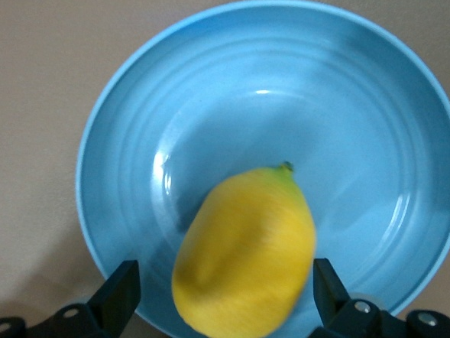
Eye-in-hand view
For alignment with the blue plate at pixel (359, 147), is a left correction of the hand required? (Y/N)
N

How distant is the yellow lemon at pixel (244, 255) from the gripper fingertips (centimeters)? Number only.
3.8

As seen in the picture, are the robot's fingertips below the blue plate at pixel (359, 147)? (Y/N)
Y

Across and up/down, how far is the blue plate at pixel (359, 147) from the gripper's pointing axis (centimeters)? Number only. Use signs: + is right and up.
(7.4, 6.4)

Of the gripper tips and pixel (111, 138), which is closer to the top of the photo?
pixel (111, 138)

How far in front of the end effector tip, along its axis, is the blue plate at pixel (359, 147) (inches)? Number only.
0.3

